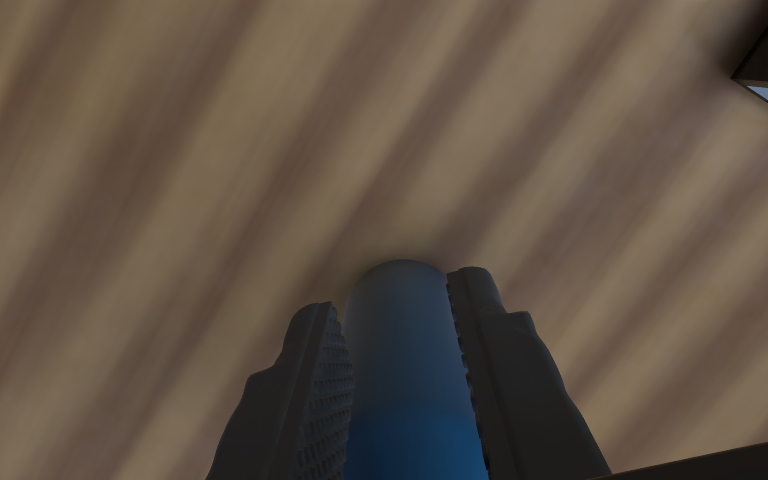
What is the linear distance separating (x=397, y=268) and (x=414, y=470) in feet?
0.492

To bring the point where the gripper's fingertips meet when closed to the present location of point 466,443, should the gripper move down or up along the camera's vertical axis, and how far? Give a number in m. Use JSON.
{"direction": "down", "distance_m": 0.034}

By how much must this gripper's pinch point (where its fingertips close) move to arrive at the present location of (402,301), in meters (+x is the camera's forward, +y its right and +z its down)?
(0.097, 0.004, 0.002)

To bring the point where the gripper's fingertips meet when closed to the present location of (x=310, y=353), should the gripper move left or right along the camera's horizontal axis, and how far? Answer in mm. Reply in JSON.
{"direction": "left", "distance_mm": 20}

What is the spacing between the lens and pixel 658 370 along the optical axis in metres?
0.356

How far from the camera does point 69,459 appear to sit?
0.378m

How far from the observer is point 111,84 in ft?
1.060

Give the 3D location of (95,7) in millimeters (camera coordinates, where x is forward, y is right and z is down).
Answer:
(314, -132, -107)

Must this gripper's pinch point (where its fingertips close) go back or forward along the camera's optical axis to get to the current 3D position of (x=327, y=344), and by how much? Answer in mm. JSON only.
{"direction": "back", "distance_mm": 22}

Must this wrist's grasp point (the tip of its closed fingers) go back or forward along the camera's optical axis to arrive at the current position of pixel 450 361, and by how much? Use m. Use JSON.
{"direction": "forward", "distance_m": 0.052}

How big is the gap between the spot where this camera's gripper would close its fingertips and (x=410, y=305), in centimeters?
9.3

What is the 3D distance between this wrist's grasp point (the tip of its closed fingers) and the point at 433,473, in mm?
40

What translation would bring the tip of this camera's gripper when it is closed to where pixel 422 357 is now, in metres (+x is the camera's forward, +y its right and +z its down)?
(0.047, 0.009, 0.016)

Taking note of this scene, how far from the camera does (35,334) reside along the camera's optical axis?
0.358 meters

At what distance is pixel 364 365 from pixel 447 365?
0.092 ft

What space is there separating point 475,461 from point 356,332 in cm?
8.8

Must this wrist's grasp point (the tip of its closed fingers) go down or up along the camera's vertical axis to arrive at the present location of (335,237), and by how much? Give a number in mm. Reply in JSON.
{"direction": "up", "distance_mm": 25}

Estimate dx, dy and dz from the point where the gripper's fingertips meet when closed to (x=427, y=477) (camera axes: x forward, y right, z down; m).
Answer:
(-0.003, 0.007, 0.039)

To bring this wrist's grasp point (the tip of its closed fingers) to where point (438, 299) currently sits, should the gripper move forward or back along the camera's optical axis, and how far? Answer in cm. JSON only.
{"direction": "forward", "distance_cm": 10.9}

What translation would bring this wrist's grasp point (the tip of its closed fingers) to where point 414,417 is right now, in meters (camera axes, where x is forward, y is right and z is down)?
(0.011, 0.005, 0.027)
